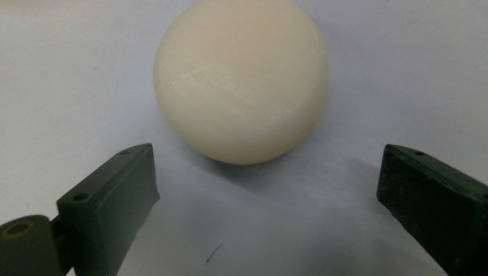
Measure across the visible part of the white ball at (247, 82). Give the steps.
Physical span ~ 6.3 cm
Edge pixels: (154, 82), (328, 82)
Apparent span = 328 - 154 = 174 px
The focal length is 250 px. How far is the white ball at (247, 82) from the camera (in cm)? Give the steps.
Depth = focal length * physical span / apparent span = 250 * 6.3 / 174 = 9.1 cm
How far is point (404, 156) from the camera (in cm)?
7.6
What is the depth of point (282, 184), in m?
0.12
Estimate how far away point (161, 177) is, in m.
0.12
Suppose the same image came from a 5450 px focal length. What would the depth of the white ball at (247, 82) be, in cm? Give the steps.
Depth = focal length * physical span / apparent span = 5450 * 6.3 / 174 = 197.3 cm
